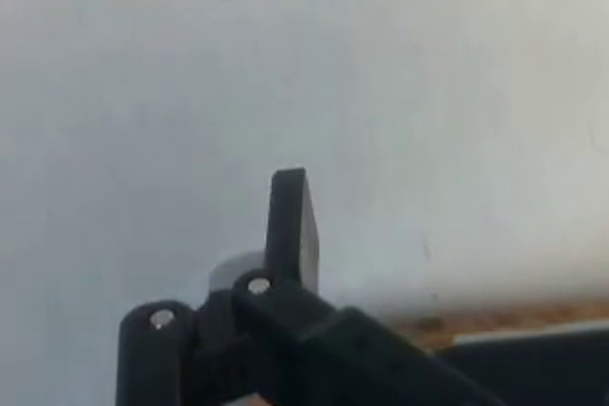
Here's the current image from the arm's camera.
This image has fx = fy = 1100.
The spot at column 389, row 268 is 0.0 cm above the work surface.
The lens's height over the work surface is 35.1 cm.
